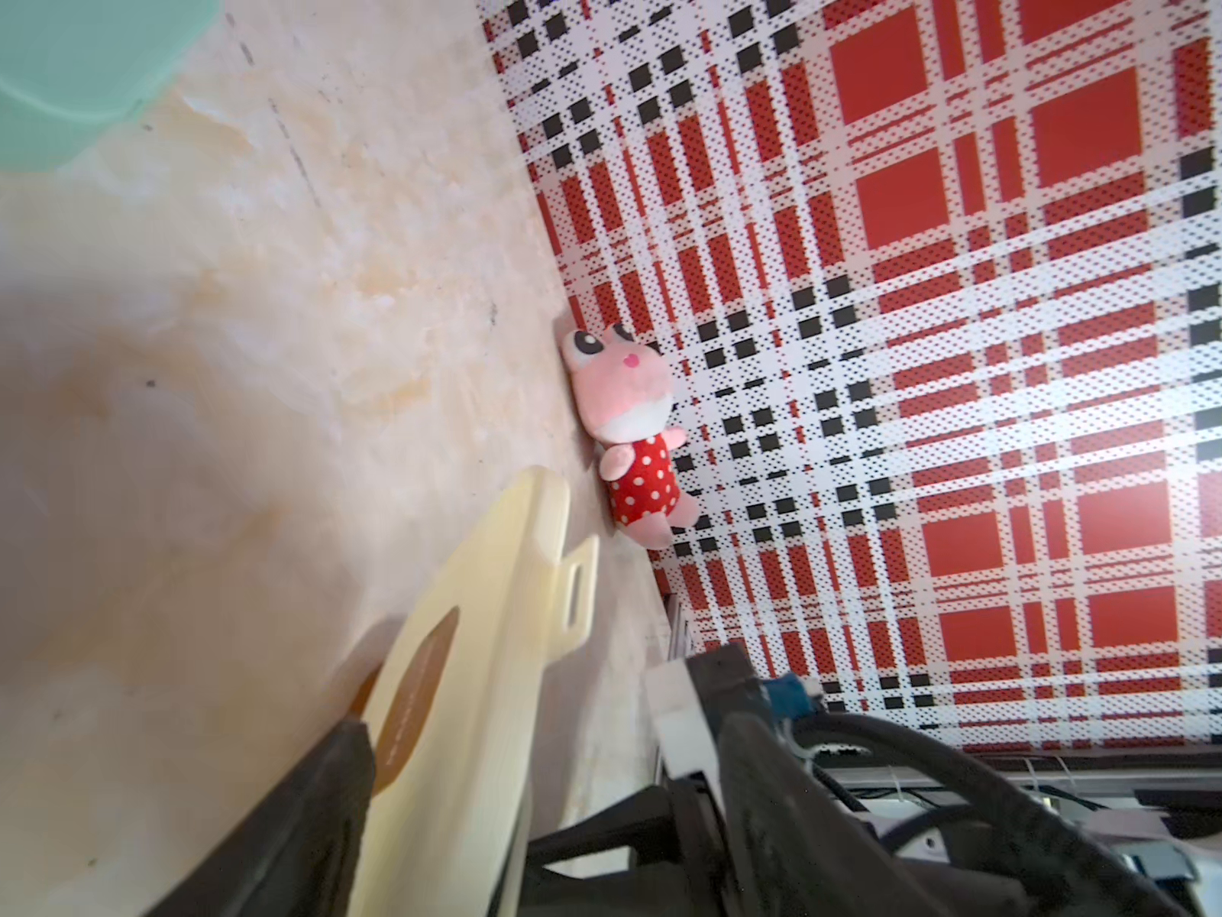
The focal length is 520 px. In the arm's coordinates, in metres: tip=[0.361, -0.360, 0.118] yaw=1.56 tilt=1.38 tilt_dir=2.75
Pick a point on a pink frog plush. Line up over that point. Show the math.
Pink frog plush: pixel (621, 374)
Spot straight below the gripper: (196, 787)
Offset right in the picture: about 0.215 m
Offset up in the picture: about 0.311 m
Picture right, in the arm's axes = (cos(yaw), sin(yaw)) = (cos(1.56), sin(1.56)) = (0.011, 1.000)
Picture up, in the arm's axes = (-sin(yaw), cos(yaw)) = (-1.000, 0.011)
Move = offset right * picture right + offset up * picture up = 0.215 * (0.011, 1.000) + 0.311 * (-1.000, 0.011) = (-0.309, 0.218) m
Goal = tip + move = (0.361, -0.360) + (-0.309, 0.218) = (0.052, -0.142) m
Length of the move = sqrt((-0.309)^2 + 0.218^2) = 0.378 m
Lined up before moving (within 0.02 m)? 0.378 >= 0.02, so no
